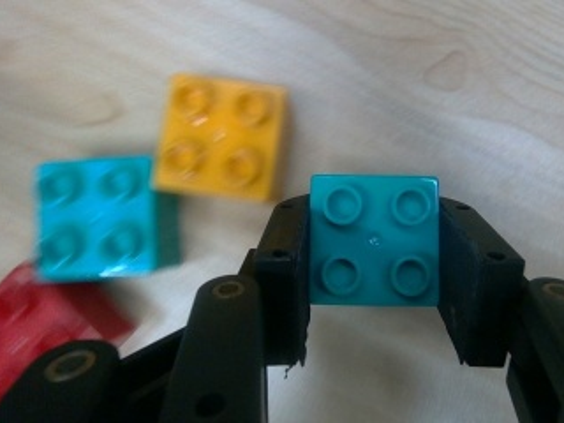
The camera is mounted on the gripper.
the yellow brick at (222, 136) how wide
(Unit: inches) 1.3 in
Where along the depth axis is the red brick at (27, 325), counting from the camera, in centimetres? 10.0 cm
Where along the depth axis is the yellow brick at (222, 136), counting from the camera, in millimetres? 102 mm
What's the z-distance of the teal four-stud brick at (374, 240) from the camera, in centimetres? 9.0 cm
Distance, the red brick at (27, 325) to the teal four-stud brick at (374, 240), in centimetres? 9.4 cm
